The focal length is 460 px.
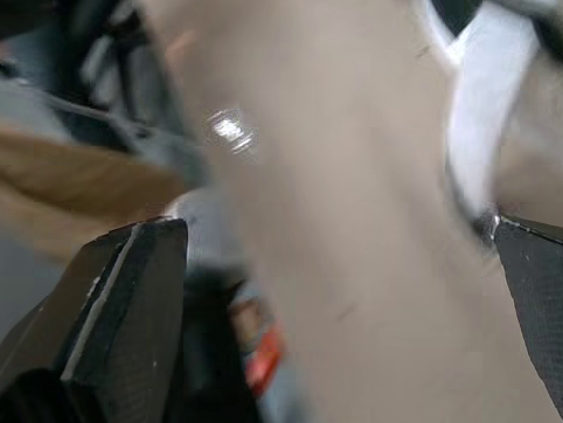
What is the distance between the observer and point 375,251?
15.2 centimetres

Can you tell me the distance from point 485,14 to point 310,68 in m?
0.111

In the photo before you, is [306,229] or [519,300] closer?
[519,300]

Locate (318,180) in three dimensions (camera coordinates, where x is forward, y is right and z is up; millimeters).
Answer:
(177, 14, 12)

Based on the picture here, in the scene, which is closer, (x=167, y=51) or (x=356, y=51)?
(x=356, y=51)

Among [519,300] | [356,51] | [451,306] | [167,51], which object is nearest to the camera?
[519,300]

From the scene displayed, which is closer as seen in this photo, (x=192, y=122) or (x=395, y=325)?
(x=395, y=325)

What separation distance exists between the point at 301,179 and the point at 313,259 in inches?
1.36

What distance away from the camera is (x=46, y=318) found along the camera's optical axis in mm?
63

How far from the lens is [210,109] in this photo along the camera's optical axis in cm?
23.6

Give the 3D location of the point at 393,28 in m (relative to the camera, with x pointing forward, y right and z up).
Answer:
(0.177, 0.045, 0.073)

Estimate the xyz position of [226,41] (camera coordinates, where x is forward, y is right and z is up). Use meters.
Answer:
(0.247, -0.031, 0.093)

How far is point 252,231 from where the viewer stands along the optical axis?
190 mm

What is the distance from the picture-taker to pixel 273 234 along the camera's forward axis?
183 millimetres

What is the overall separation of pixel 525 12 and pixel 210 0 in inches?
8.62

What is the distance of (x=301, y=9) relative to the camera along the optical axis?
0.709ft

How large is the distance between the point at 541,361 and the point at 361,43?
0.469ft

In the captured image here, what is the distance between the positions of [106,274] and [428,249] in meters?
0.101

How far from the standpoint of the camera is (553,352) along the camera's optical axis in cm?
7.7

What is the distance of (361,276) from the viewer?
0.496 ft

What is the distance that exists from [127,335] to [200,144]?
0.175 meters

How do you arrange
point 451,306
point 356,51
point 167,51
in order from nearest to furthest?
1. point 451,306
2. point 356,51
3. point 167,51

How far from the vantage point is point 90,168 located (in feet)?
2.850
